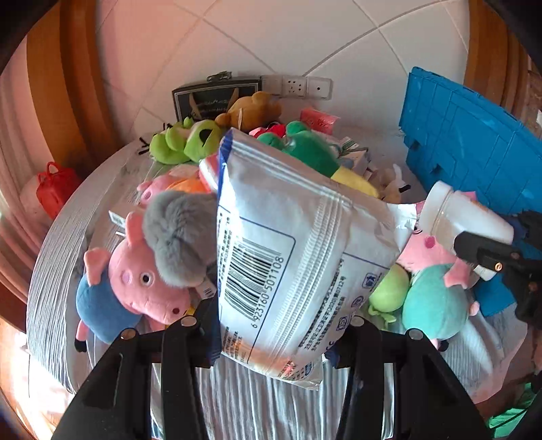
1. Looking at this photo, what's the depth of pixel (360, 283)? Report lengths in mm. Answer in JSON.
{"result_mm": 62}
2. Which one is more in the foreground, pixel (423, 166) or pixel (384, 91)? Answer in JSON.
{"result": "pixel (423, 166)"}
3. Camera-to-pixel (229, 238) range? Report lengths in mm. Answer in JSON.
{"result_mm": 63}
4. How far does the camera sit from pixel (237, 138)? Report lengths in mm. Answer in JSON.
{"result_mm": 60}
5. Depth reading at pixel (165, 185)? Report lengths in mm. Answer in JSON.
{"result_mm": 314}
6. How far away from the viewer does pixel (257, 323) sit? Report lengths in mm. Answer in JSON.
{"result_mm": 69}
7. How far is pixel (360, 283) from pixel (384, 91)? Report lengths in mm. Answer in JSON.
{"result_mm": 823}
